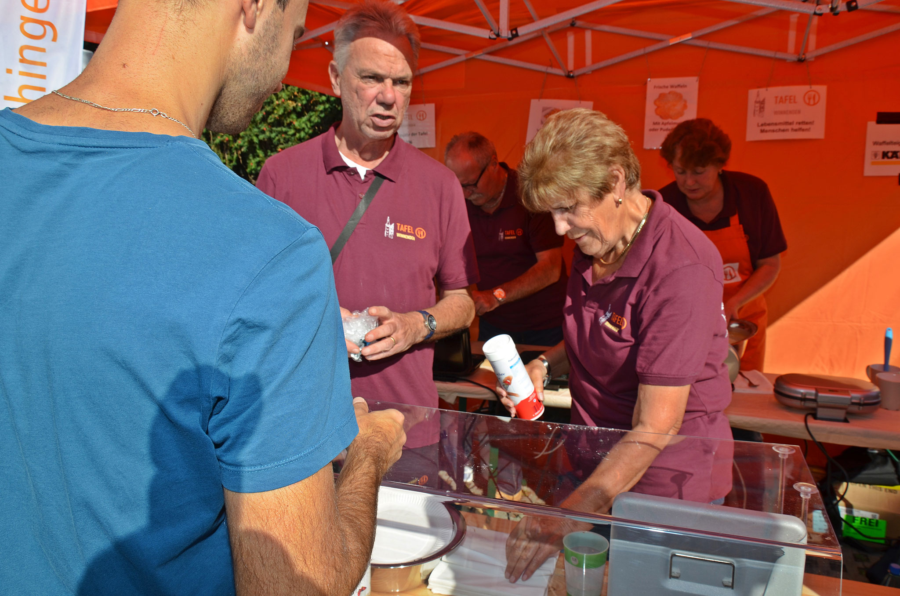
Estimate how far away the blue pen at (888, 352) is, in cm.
299.5
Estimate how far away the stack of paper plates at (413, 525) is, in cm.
129.5
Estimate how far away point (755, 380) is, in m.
3.436
